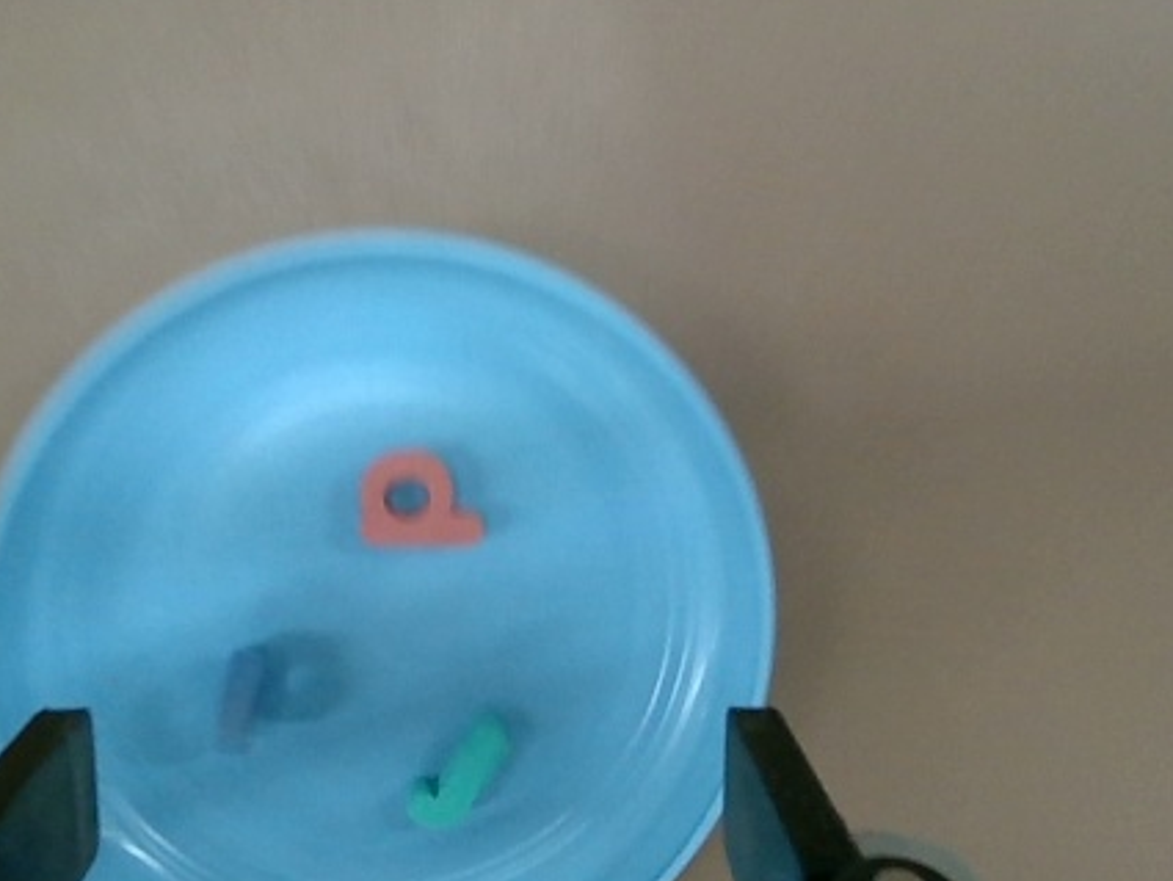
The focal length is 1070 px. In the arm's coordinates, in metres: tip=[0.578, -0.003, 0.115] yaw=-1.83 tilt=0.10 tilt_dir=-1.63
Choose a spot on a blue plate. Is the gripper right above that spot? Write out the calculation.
Blue plate: at (139, 479)
Where the gripper would land: (397, 530)
Gap right in the picture ≈ -0.066 m
Gap up in the picture ≈ 0.017 m
Picture right, in the arm's axes = (cos(yaw), sin(yaw)) = (cos(-1.83), sin(-1.83)) = (-0.256, -0.967)
Picture up, in the arm's axes = (-sin(yaw), cos(yaw)) = (0.967, -0.256)
Move = gap right × picture right + gap up × picture up = -0.066 × (-0.256, -0.967) + 0.017 × (0.967, -0.256) = (0.033, 0.059) m
Target = tip + move = (0.578, -0.003) + (0.033, 0.059) = (0.611, 0.056) m
Length of the move = √(0.033² + 0.059²) = 0.068 m
Lined up (within 0.02 m)? 0.068 ≥ 0.02, so no
